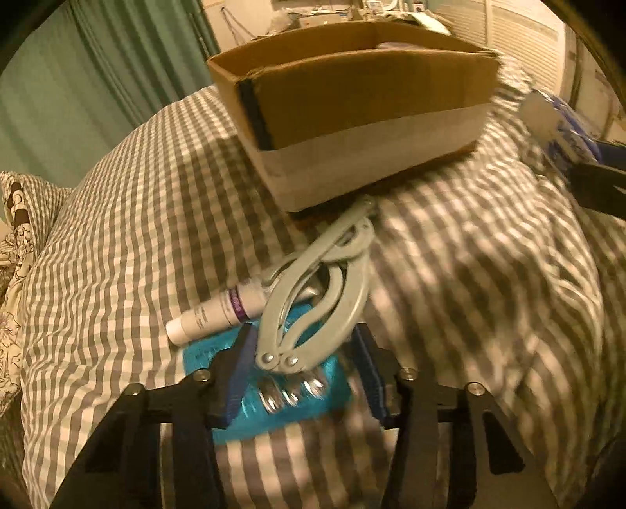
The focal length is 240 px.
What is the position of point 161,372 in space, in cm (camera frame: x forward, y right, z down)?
(13.7, -10.0, 7.3)

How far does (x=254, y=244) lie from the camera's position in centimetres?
17.2

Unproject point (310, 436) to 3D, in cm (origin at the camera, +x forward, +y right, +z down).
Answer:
(10.7, 0.3, 9.0)

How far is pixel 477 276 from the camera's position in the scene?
0.388ft

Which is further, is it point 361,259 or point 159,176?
point 159,176

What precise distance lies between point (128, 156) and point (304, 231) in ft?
1.238

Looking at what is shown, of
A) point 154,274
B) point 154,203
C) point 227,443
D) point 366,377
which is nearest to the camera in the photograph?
point 366,377

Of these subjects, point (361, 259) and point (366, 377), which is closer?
point (366, 377)

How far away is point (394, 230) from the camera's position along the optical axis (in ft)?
0.466

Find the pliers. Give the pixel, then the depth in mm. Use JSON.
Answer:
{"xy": [317, 298], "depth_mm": 133}

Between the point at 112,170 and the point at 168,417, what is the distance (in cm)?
44.2

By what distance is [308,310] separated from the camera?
13.0cm

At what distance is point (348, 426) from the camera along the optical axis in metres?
0.104

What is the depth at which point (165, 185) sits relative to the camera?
0.734 feet

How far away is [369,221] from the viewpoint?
14.1cm

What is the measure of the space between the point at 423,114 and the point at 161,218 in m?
0.235

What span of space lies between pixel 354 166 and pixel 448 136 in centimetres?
8.6

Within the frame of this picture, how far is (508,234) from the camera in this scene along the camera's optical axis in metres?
0.125
